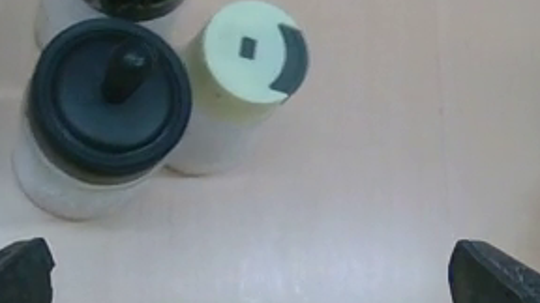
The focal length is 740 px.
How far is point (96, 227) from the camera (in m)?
0.370
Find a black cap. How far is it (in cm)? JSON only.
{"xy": [109, 92], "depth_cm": 26.8}
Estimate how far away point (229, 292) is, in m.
0.388
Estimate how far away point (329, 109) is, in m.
0.434
